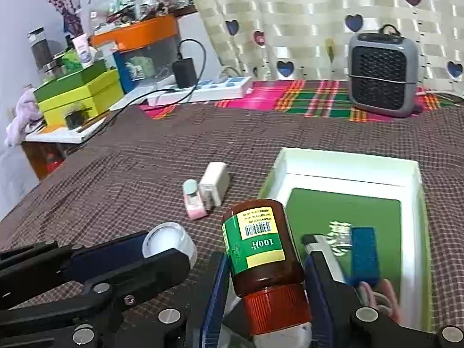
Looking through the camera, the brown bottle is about 11 centimeters away.
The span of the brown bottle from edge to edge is 3 centimeters.
